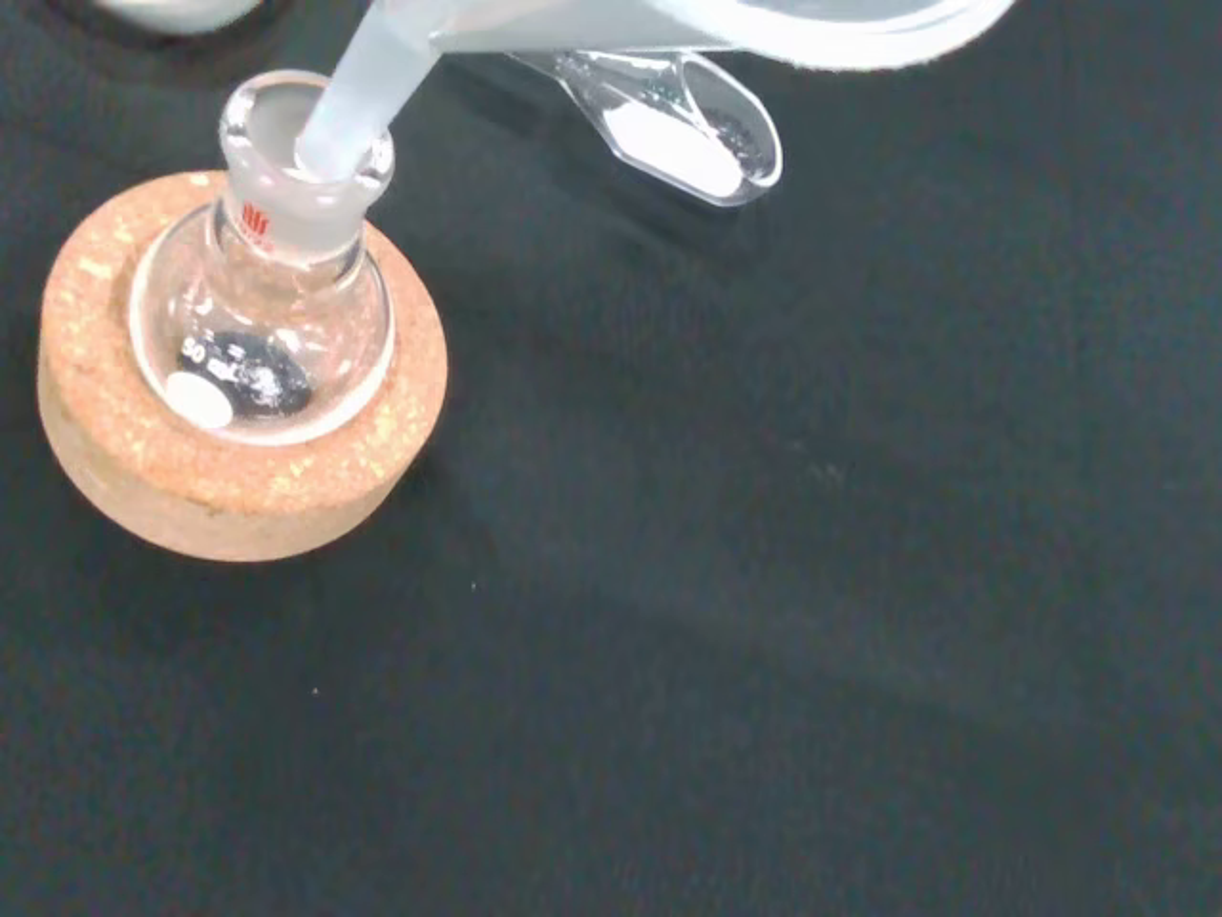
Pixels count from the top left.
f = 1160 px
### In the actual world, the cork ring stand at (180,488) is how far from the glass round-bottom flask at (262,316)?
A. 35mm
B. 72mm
A

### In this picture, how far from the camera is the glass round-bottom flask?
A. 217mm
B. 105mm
A

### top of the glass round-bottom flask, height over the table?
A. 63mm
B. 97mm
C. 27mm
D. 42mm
B

